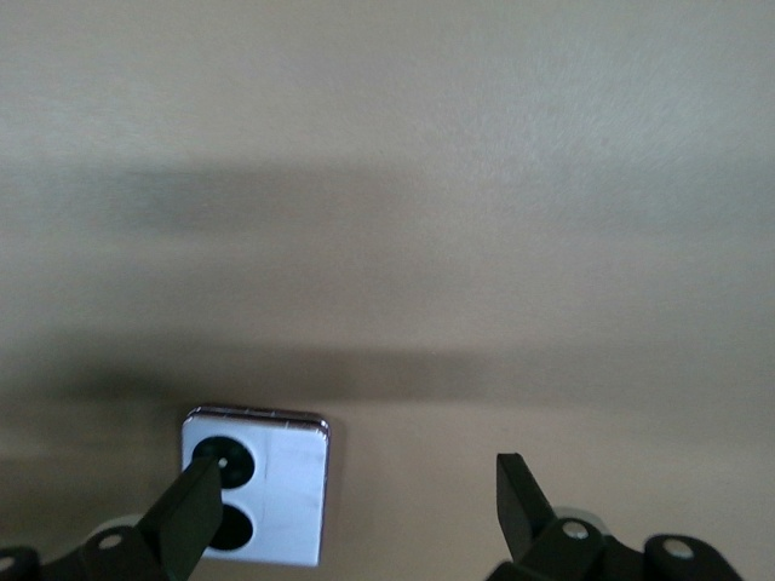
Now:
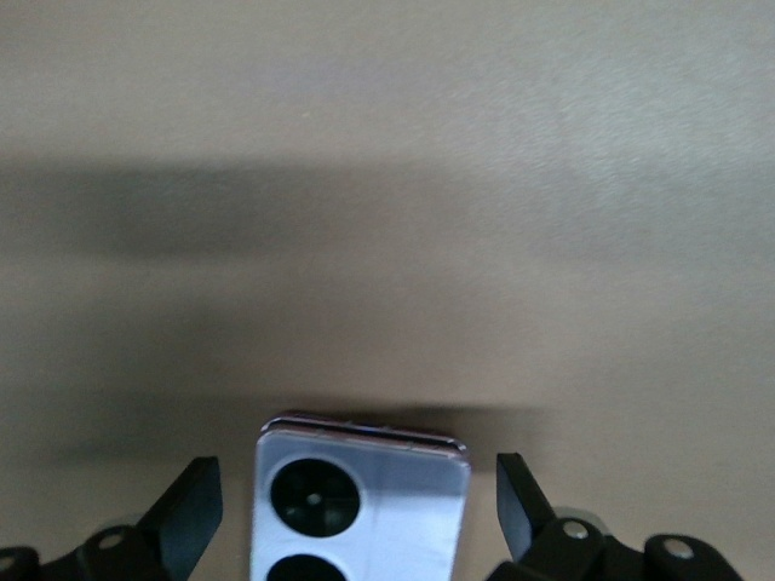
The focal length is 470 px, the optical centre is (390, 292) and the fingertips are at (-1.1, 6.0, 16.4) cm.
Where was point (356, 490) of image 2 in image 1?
[251, 456]
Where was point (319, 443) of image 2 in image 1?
[224, 425]
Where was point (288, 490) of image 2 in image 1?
[205, 458]
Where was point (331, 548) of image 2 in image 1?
[238, 497]
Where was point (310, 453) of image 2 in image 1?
[218, 432]
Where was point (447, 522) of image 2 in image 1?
[316, 475]
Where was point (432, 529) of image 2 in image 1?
[306, 481]
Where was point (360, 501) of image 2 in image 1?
[254, 464]
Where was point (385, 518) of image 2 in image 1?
[273, 475]
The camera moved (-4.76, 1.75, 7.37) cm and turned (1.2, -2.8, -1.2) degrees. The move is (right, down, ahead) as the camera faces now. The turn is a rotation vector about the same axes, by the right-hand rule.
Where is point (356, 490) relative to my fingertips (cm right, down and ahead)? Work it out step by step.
Same point in image 1: (251, 456)
Lens distortion: small
Corrected for the turn = (251, 456) rotated by (-1.2, 2.8, 1.2) degrees = (271, 462)
Parallax in x = 271 − 356 = -85 px
Pixels from centre = 271 − 390 = -119 px
Depth = (focal length × move right − pixels from centre × move ahead) ÷ parallax = (470 × (-4.76) − (-119) × 7.37) ÷ (-85) = (-2237.2 − (-877.03)) ÷ (-85) = -1360.17 ÷ (-85) = 16.0 cm
Right of the camera = (x − centre x) × depth ÷ focal length = (356 − 390) × 16.0 ÷ 470 = -1.2 cm
Down from the camera = (y − centre y) × depth ÷ focal length = (490 − 292) × 16.0 ÷ 470 = 6.7 cm
From the fingertips = (right, down, depth) − fingertips = (-1.2, 6.7, 16.0) − (-1.1, 6.0, 16.4) = (-0.1, 0.7, -0.4) cm
Between the fingers? yes
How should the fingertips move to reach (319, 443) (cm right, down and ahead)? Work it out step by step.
Same point in image 1: (224, 425)
Lens distortion: small
Corrected for the turn = (224, 425) rotated by (-1.2, 2.8, 1.2) degrees = (246, 430)
Parallax in x = 246 − 319 = -73 px
Pixels from centre = 246 − 390 = -144 px
Depth = (focal length × move right − pixels from centre × move ahead) ÷ parallax = (470 × (-4.76) − (-144) × 7.37) ÷ (-73) = (-2237.2 − (-1061.28)) ÷ (-73) = -1175.92 ÷ (-73) = 16.1 cm
Right of the camera = (x − centre x) × depth ÷ focal length = (319 − 390) × 16.1 ÷ 470 = -2.4 cm
Down from the camera = (y − centre y) × depth ÷ focal length = (443 − 292) × 16.1 ÷ 470 = 5.2 cm
From the fingertips = (right, down, depth) − fingertips = (-2.4, 5.2, 16.1) − (-1.1, 6.0, 16.4) = (-1.3, -0.8, -0.3) cm
Between the fingers? yes
